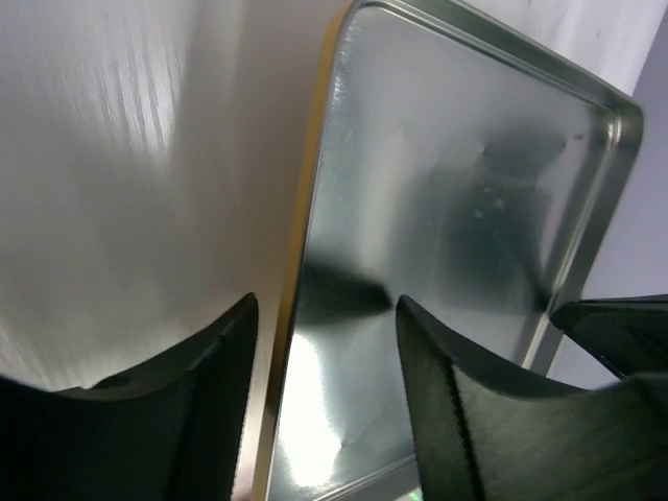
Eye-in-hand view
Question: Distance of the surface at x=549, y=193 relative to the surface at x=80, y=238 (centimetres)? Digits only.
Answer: 19.4

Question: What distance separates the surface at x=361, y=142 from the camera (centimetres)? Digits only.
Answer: 12.6

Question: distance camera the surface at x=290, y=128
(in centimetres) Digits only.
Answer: 13.8

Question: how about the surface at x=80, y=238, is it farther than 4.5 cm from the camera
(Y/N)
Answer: Y

